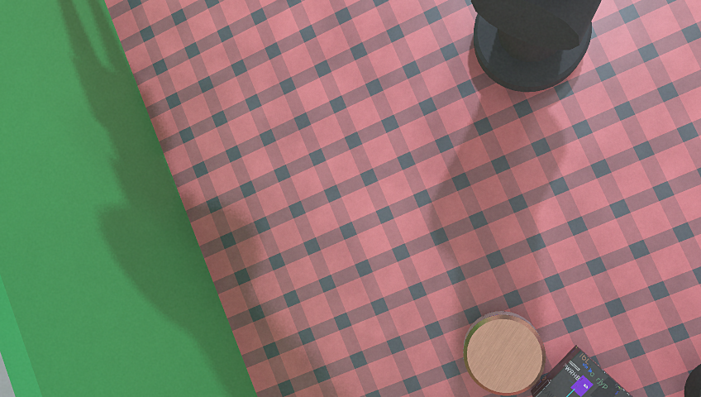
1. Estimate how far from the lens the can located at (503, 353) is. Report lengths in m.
About 0.636 metres.
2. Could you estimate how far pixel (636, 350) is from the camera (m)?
About 0.643 metres.
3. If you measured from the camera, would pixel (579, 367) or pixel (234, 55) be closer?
Pixel (579, 367).
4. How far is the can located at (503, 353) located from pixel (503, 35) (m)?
About 0.328 metres.
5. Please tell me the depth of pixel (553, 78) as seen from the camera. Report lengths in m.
About 0.637 metres.
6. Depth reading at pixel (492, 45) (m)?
About 0.650 metres.
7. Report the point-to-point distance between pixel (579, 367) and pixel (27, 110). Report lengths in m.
About 0.588 metres.
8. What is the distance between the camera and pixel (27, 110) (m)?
About 0.534 metres.
